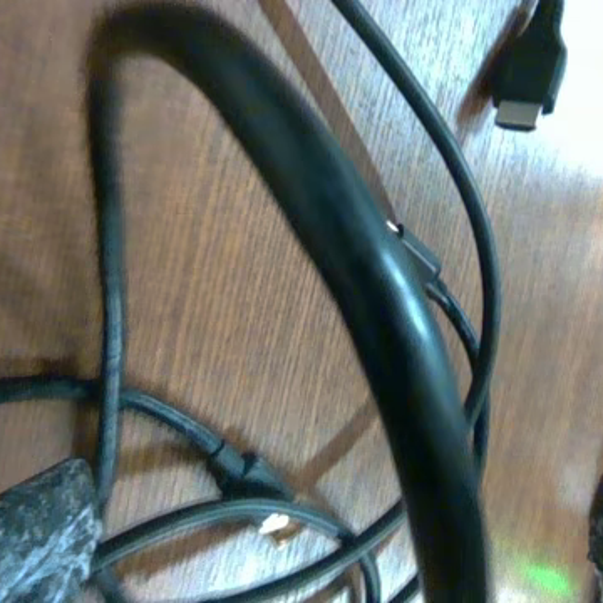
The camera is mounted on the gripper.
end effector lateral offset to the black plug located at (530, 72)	6.3 cm to the right
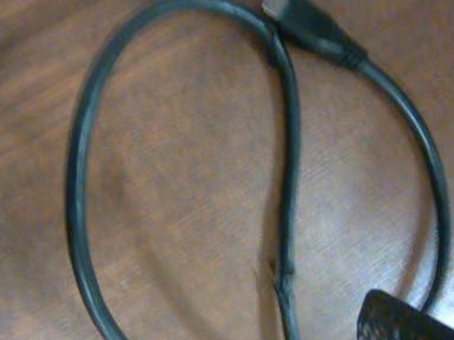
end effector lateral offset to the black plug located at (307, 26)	4.8 cm to the right
